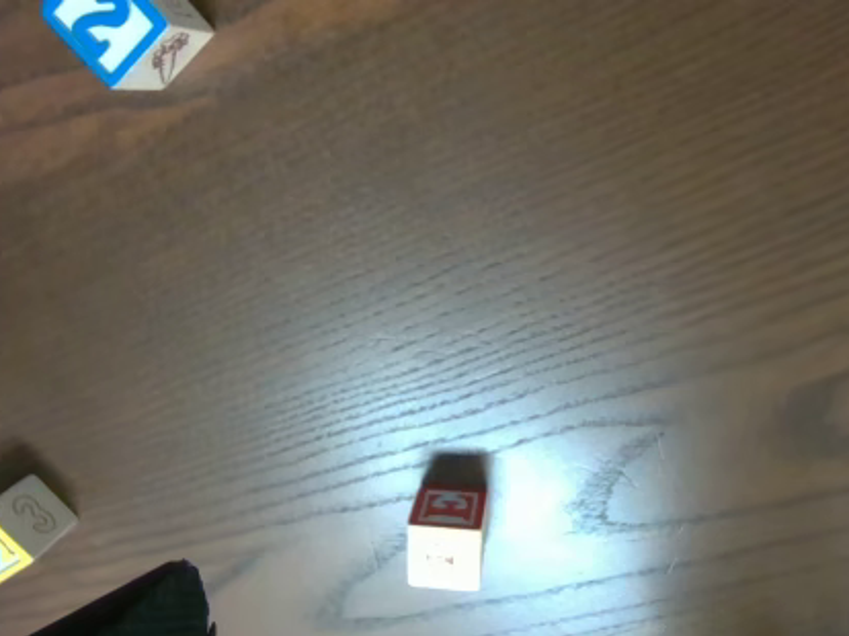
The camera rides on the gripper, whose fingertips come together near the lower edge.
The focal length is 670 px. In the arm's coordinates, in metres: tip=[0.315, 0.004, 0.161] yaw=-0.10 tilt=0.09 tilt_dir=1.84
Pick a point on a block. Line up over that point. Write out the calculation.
Block: at (448, 520)
Spot straight below the gripper: (537, 304)
Offset right in the picture ~ -0.035 m
Offset up in the picture ~ -0.084 m
Picture right, in the arm's axes = (cos(yaw), sin(yaw)) = (cos(-0.10), sin(-0.10)) = (0.995, -0.100)
Picture up, in the arm's axes = (-sin(yaw), cos(yaw)) = (0.100, 0.995)
Move = offset right * picture right + offset up * picture up = -0.035 * (0.995, -0.100) + (-0.084) * (0.100, 0.995) = (-0.043, -0.080) m
Target = tip + move = (0.315, 0.004) + (-0.043, -0.080) = (0.272, -0.076) m
Length of the move = sqrt((-0.043)**2 + (-0.080)**2) = 0.091 m
Lined up to begin with (within 0.02 m)? 0.091 >= 0.02, so no
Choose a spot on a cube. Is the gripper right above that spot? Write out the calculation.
Cube: at (1, 540)
Spot straight below the gripper: (537, 304)
Offset right in the picture ~ -0.223 m
Offset up in the picture ~ -0.098 m
Picture right, in the arm's axes = (cos(yaw), sin(yaw)) = (cos(-0.10), sin(-0.10)) = (0.995, -0.100)
Picture up, in the arm's axes = (-sin(yaw), cos(yaw)) = (0.100, 0.995)
Move = offset right * picture right + offset up * picture up = -0.223 * (0.995, -0.100) + (-0.098) * (0.100, 0.995) = (-0.232, -0.075) m
Target = tip + move = (0.315, 0.004) + (-0.232, -0.075) = (0.083, -0.071) m
Length of the move = sqrt((-0.232)**2 + (-0.075)**2) = 0.244 m
Lined up (within 0.02 m)? 0.244 >= 0.02, so no
